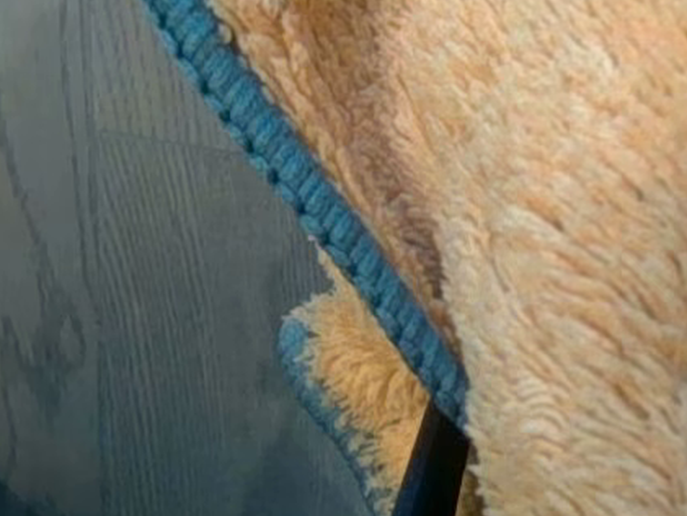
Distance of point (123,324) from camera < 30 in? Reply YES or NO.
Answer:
YES.
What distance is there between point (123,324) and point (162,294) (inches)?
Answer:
Just about 1.0 in.
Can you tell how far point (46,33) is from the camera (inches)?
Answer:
The depth is 17.2 in.
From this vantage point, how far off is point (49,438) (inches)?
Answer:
Depth: 19.8 in.
